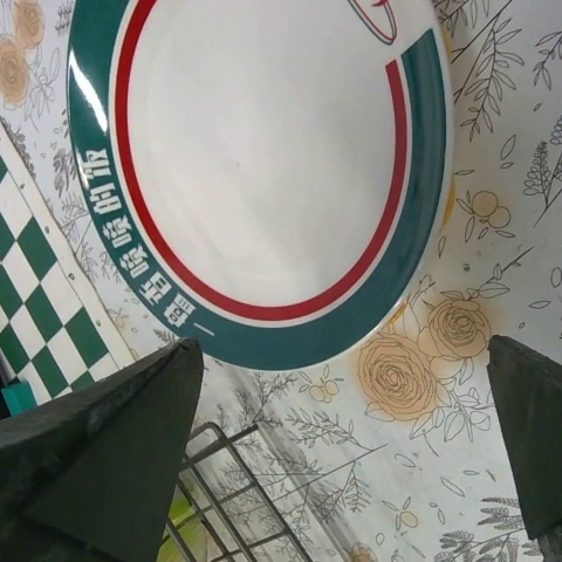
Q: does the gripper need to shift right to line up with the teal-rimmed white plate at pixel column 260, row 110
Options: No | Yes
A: No
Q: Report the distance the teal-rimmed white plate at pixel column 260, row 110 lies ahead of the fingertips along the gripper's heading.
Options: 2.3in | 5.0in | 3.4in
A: 5.0in
